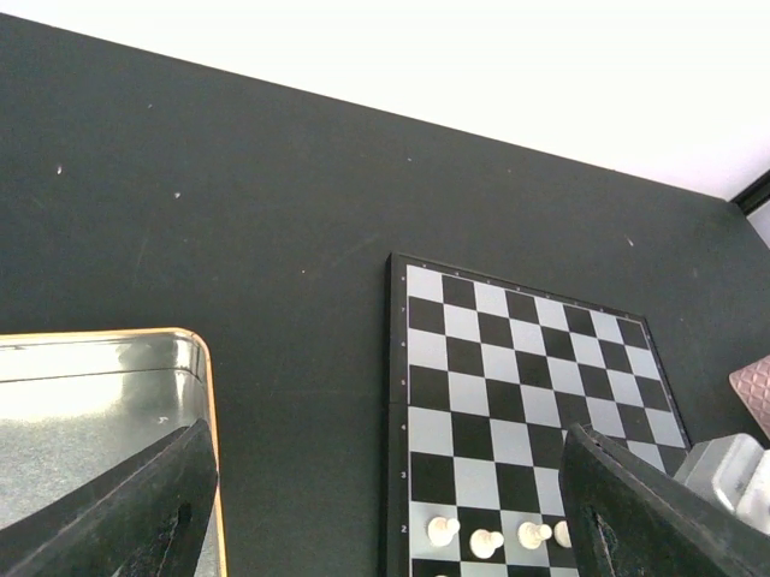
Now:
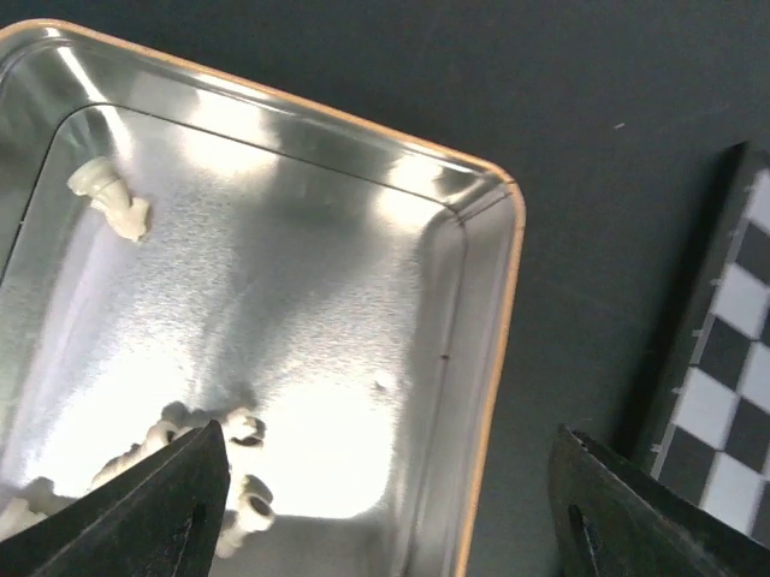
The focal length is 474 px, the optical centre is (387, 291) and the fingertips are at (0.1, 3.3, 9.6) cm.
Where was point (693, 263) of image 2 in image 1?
[387, 338]
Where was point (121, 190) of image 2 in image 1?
out of view
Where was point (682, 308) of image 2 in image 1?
[389, 369]
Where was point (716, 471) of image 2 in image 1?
[457, 472]
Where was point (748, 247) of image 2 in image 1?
[416, 313]
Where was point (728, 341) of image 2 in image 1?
[429, 379]
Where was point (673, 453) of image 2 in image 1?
[416, 471]
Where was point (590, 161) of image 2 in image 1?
[289, 300]
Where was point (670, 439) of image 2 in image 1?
[410, 462]
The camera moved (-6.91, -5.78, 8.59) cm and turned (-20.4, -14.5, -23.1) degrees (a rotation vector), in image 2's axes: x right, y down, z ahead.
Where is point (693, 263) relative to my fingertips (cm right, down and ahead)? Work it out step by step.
Match in image 1: (387, 338)
Lens distortion: small
With the camera's turn undone = (387, 338) rotated by (20.4, 14.5, 23.1) degrees = (525, 190)
Parallax in x = 525 - 693 = -168 px
Pixels from centre = 525 - 387 = 138 px
Depth = (focal length * move right - pixels from centre * move ahead) / parallax = (474 * (-6.91) - 138 * 8.59) / (-168) = (-3275.34 - 1185.42) / (-168) = -4460.76 / (-168) = 26.6 cm
Right of the camera ~ 17.4 cm
Down from the camera ~ -1.6 cm
From the fingertips = (right, down, depth) - fingertips = (17.4, -1.6, 26.6) - (0.1, 3.3, 9.6) = (17.3, -4.9, 17.0) cm
Between the fingers? no
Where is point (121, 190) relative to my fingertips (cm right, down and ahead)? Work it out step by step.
Match in image 1: out of view, so can't triangulate
Depth by eye ~ 18.7 cm
Right of the camera ~ -10.6 cm
Down from the camera ~ -4.1 cm
From the fingertips = (right, down, depth) - fingertips = (-10.6, -4.1, 18.7) - (0.1, 3.3, 9.6) = (-10.7, -7.4, 9.1) cm
Between the fingers? no
